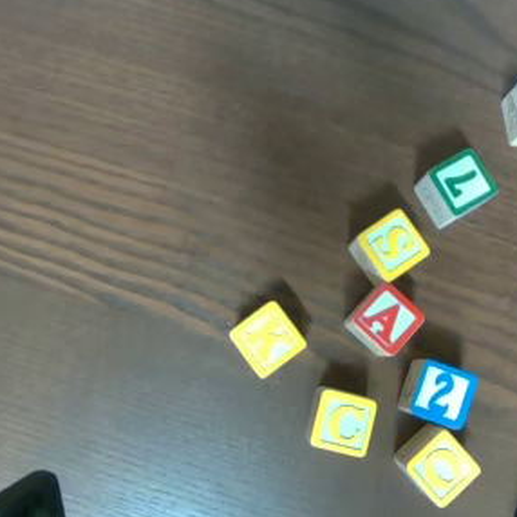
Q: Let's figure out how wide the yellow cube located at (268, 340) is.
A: About 2.9 centimeters.
